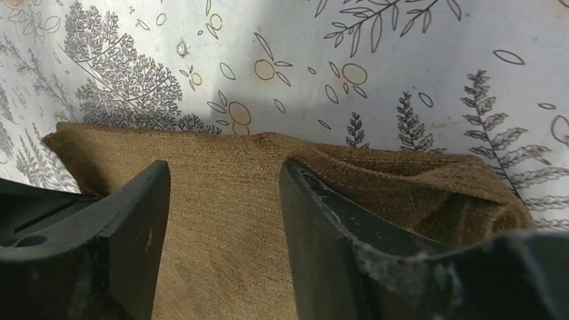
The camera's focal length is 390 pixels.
distance from fingertips to the fabric at column 379, row 24 (centimeters) = 7
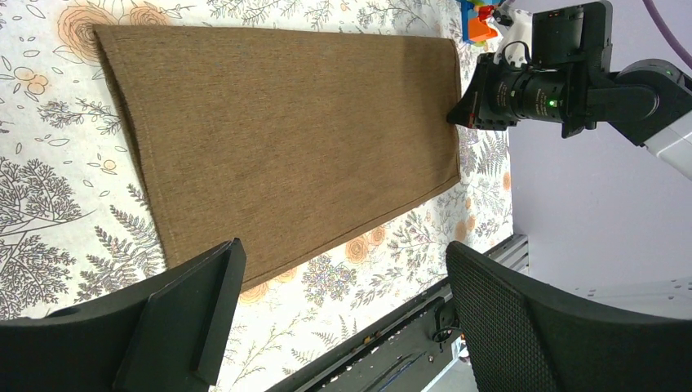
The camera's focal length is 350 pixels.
distance from fingertips to the fabric at column 318, row 142 (centimeters) = 26
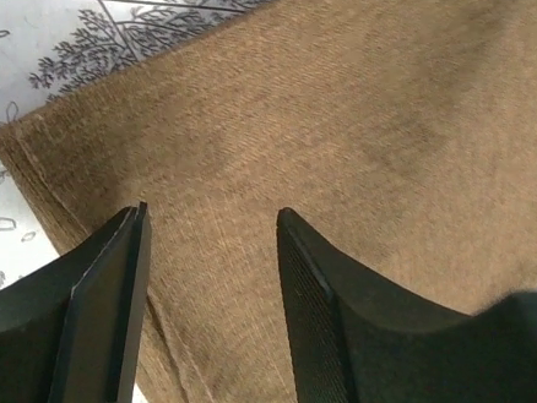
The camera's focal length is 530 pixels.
distance from fingertips to the fabric at column 407, row 153 (centimeters) = 10
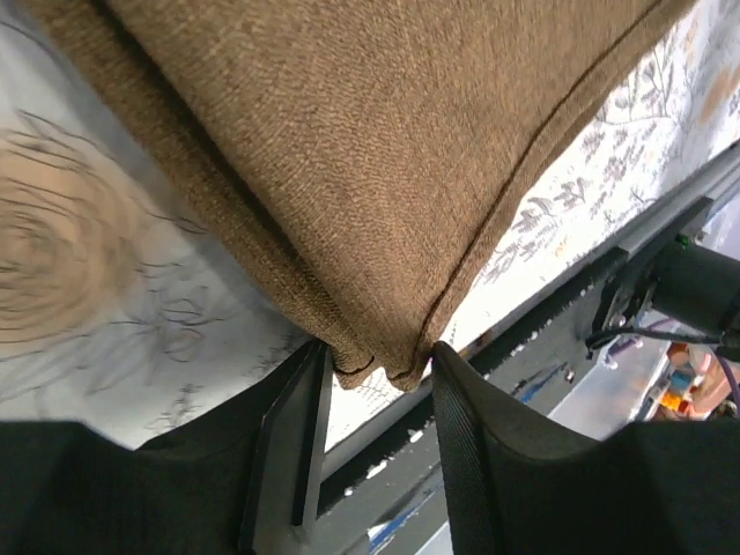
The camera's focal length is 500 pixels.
distance from fingertips to the fabric at column 354, row 126 (centimeters) = 6
